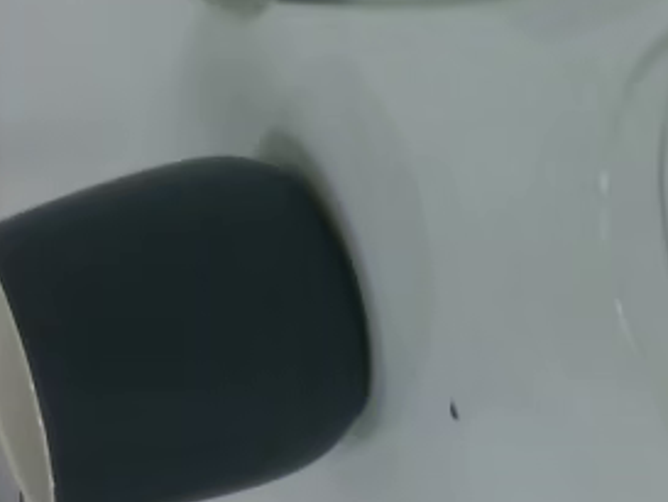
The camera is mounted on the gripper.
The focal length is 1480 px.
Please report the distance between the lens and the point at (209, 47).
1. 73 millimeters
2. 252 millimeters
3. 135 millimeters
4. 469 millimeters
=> 4.
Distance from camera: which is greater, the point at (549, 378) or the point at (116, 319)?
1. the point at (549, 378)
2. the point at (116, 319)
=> 2.
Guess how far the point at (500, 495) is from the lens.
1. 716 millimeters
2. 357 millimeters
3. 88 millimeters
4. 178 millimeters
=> 2.
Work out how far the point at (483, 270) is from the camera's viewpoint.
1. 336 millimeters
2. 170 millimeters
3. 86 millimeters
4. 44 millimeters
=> 1.
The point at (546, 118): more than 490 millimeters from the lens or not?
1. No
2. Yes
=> 1.
